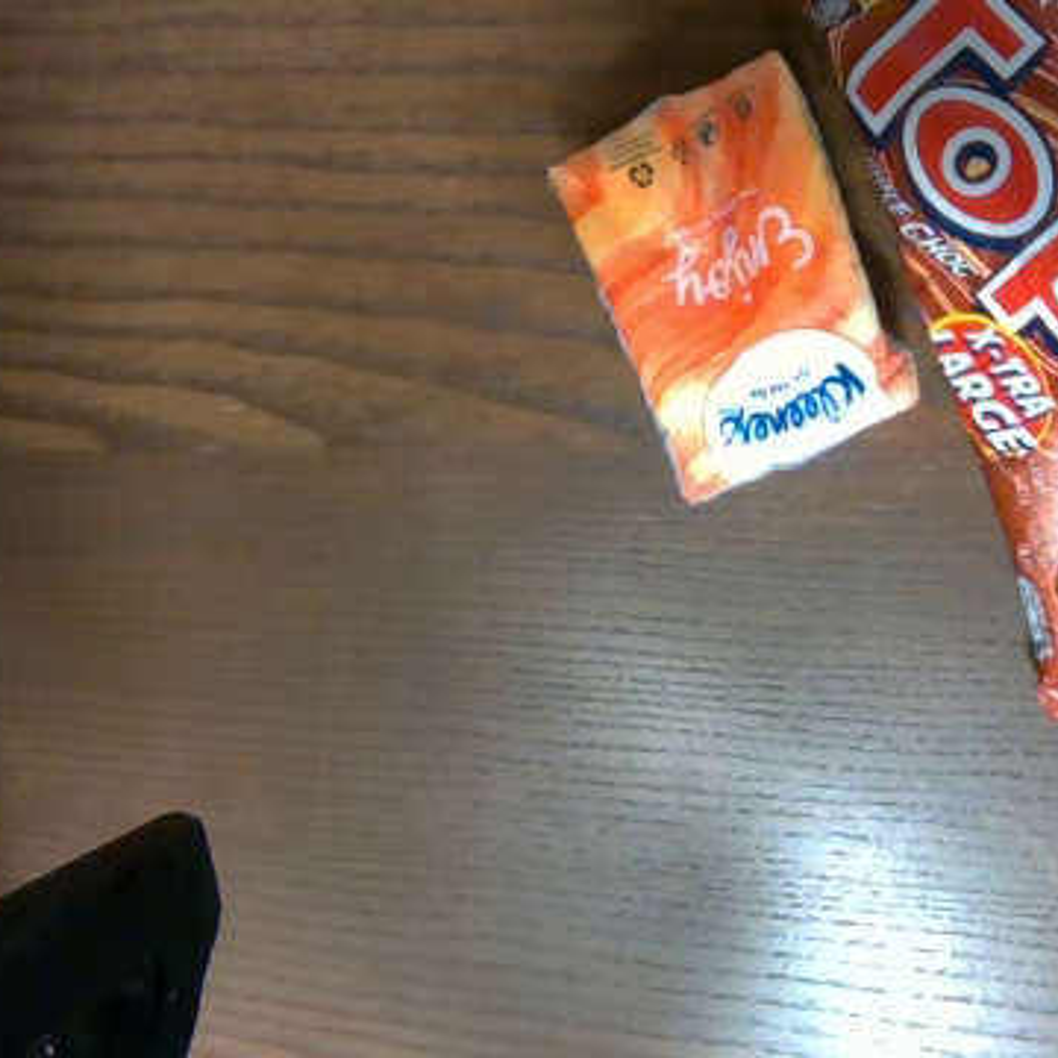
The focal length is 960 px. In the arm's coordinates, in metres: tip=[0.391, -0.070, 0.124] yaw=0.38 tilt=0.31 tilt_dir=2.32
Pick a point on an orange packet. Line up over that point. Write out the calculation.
Orange packet: pixel (703, 204)
Going straight down, the gripper lands at: (730, 582)
Gap right in the image: about -0.005 m
Gap up in the image: about 0.081 m
Image right, in the arm's axes = (cos(yaw), sin(yaw)) = (cos(0.38), sin(0.38)) = (0.929, 0.371)
Image up, in the arm's axes = (-sin(yaw), cos(yaw)) = (-0.371, 0.929)
Move = gap right * image right + gap up * image up = -0.005 * (0.929, 0.371) + 0.081 * (-0.371, 0.929) = (-0.035, 0.073) m
Goal = tip + move = (0.391, -0.070) + (-0.035, 0.073) = (0.356, 0.003) m
Distance to move = sqrt((-0.035)^2 + 0.073^2) = 0.081 m
Lined up already (within 0.02 m)? 0.081 >= 0.02, so no
